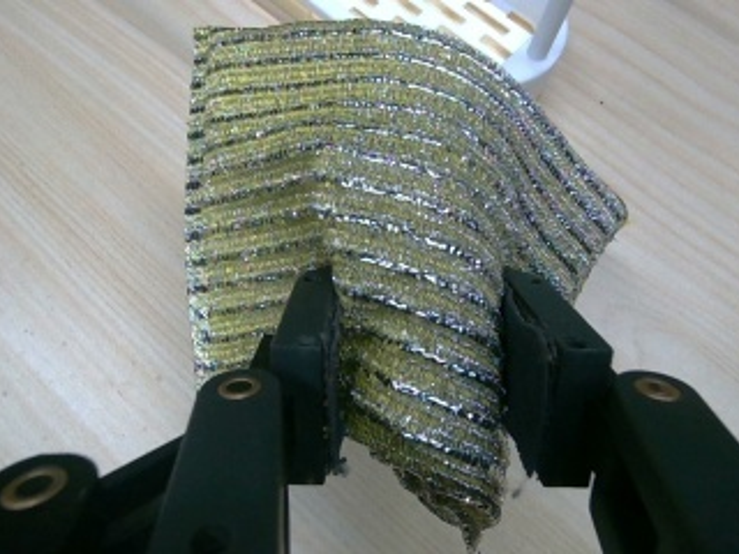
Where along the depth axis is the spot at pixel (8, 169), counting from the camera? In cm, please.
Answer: 19.5 cm.
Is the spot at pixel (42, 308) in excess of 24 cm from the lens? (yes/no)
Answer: No.
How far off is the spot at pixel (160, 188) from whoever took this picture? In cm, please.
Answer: 19.3 cm.
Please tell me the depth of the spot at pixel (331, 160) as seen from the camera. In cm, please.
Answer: 9.7 cm.
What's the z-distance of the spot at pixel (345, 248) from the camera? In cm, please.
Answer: 9.3 cm.
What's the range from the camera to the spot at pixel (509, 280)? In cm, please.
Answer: 9.5 cm.
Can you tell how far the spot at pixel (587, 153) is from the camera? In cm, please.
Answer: 20.1 cm.
